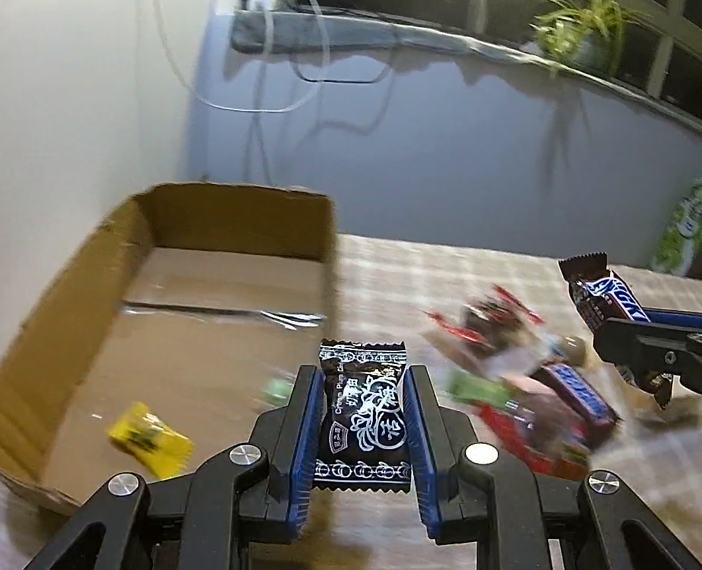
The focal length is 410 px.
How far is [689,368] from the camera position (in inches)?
4.15

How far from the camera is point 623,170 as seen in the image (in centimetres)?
75.5

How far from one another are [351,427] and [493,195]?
0.791 metres

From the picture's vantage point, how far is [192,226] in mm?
329

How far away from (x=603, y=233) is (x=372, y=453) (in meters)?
0.984

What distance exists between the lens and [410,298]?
330 millimetres

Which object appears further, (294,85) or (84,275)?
(294,85)

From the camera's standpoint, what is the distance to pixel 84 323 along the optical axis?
22.6 centimetres

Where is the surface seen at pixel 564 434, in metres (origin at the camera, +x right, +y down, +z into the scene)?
(0.126, 0.090, 0.207)

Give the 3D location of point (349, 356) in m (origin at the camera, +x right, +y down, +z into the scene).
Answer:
(-0.001, 0.023, 0.128)

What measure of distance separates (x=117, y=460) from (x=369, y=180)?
0.700 metres

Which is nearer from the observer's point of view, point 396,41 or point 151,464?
point 151,464

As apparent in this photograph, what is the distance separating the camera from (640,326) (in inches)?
5.20

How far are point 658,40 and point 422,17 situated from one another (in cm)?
108.3

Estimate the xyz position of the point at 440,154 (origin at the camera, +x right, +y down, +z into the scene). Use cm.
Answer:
(17.5, -25.6, 75.6)

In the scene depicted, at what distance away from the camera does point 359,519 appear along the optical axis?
0.182 meters

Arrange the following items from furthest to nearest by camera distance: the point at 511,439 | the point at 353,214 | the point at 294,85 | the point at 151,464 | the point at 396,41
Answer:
the point at 353,214, the point at 294,85, the point at 396,41, the point at 511,439, the point at 151,464

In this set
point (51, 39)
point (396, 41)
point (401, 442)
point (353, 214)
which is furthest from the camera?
point (353, 214)

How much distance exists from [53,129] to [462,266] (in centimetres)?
40.1

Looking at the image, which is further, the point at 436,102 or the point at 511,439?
the point at 436,102

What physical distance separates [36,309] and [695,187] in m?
1.221

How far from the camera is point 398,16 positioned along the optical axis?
3.997ft

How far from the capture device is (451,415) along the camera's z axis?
0.095 metres
